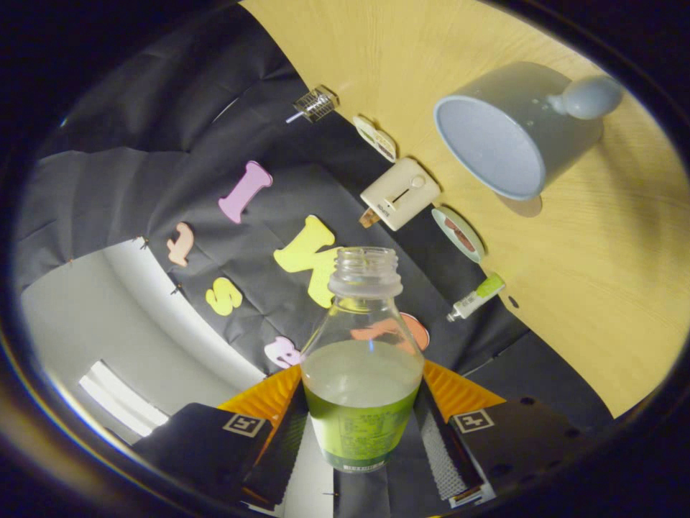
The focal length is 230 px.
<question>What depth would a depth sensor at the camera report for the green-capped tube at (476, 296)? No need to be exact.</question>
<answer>58 centimeters</answer>
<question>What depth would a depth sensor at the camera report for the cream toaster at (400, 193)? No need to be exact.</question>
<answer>48 centimeters</answer>
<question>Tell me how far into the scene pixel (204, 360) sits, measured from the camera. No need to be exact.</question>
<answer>137 centimeters</answer>
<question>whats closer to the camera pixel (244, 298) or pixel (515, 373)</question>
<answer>pixel (515, 373)</answer>
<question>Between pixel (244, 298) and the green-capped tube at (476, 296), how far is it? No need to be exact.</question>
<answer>99 centimeters</answer>
